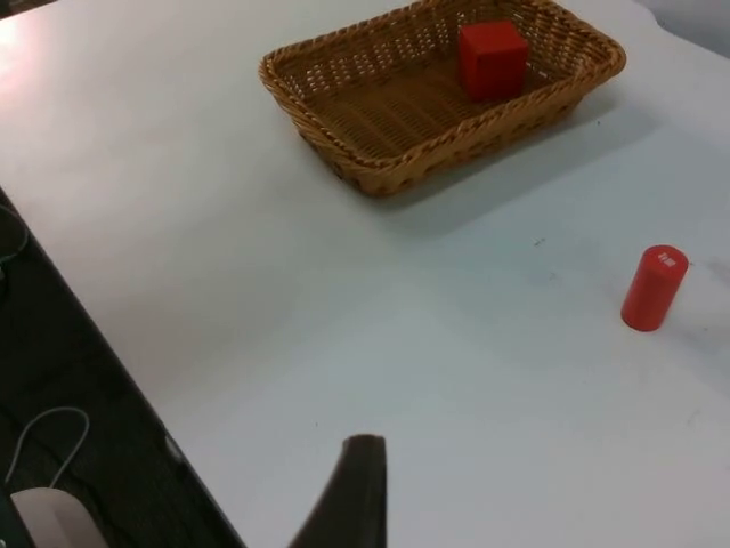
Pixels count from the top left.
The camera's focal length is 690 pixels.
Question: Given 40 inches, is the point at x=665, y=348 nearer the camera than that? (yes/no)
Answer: yes

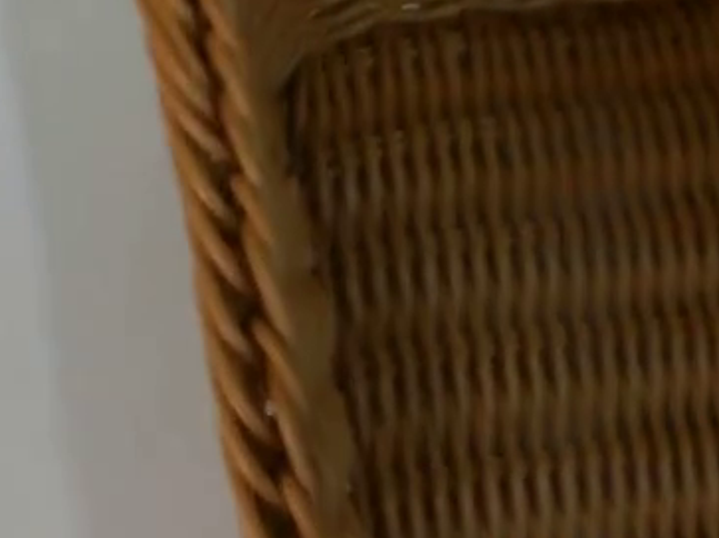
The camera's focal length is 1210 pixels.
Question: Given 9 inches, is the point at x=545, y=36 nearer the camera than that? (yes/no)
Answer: no

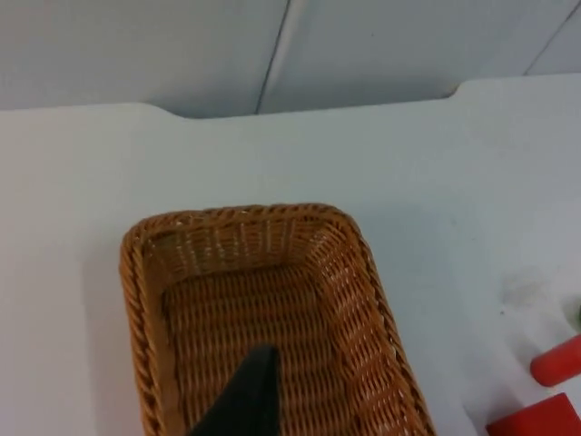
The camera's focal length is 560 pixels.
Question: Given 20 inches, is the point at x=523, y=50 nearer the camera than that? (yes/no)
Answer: no

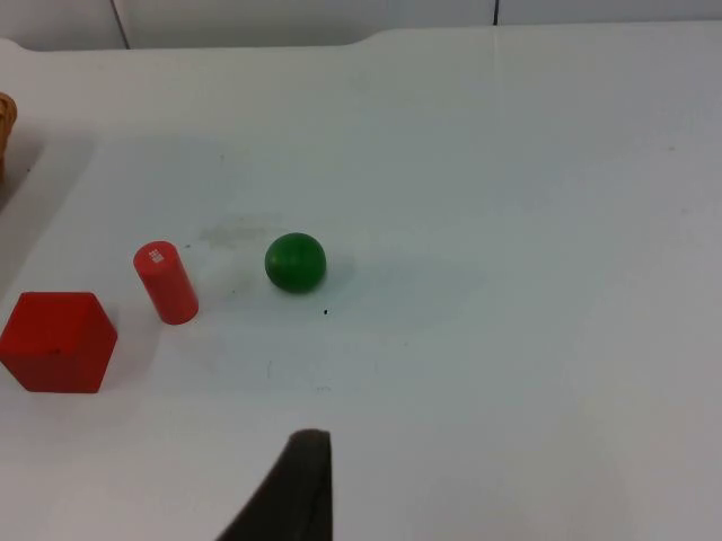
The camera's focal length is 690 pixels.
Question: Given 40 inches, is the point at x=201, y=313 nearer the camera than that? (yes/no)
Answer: yes

